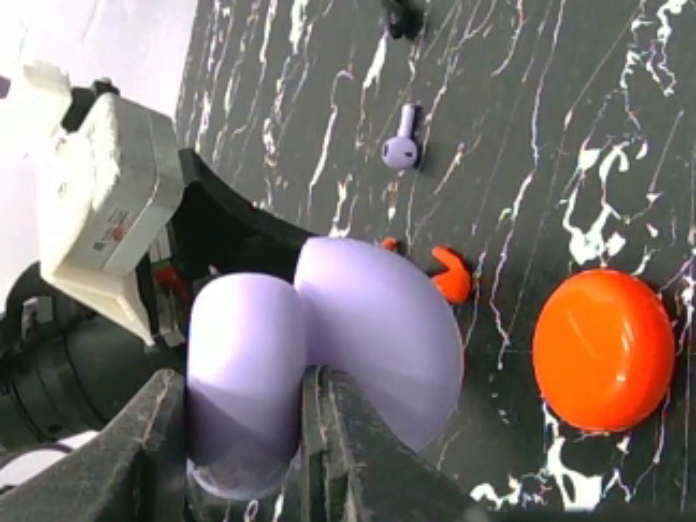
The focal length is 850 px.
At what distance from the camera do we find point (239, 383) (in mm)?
133

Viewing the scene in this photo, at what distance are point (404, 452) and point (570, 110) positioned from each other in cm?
23.2

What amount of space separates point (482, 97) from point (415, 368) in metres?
0.22

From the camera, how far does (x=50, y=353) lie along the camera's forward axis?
302mm

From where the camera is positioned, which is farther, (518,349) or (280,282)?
(518,349)

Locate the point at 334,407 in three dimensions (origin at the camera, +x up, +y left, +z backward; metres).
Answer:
(-0.020, 0.002, -0.118)

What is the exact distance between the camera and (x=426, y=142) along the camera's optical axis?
391 millimetres

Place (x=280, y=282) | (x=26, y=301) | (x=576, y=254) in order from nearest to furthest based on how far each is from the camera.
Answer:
(x=280, y=282)
(x=576, y=254)
(x=26, y=301)

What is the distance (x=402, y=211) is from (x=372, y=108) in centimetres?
6.9

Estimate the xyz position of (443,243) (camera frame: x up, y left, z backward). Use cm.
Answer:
(0.7, -4.1, -36.8)

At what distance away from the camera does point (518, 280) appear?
0.32 m

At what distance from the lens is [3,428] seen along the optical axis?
12.09 inches

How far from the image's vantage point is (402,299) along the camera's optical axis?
6.06 inches

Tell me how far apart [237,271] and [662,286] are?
0.16 metres

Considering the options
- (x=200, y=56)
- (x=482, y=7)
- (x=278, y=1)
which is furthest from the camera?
(x=200, y=56)

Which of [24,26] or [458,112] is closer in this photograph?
[458,112]

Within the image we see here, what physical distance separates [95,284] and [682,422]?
177mm

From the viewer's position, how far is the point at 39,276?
1.040 feet

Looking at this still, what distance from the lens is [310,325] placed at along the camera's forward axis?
149mm

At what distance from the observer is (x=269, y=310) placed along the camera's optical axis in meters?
0.14

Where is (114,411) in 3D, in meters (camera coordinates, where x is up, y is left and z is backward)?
(-0.056, 0.087, -0.310)

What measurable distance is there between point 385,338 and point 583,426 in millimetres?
133

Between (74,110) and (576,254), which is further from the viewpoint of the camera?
(576,254)
